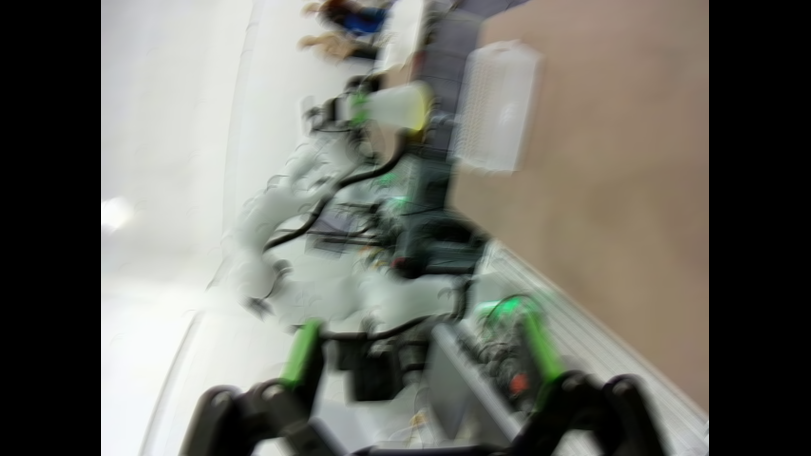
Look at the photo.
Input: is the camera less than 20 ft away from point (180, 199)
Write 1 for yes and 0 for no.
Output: 1
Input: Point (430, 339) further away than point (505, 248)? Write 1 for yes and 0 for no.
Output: 1
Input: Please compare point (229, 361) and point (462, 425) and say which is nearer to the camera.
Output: Point (462, 425).
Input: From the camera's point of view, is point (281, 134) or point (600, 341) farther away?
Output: point (281, 134)
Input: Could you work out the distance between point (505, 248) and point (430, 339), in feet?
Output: Around 8.7 ft.
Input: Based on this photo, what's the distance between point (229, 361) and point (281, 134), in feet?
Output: They're about 9.9 ft apart.
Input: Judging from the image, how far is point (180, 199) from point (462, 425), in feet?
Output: About 15.6 ft apart.
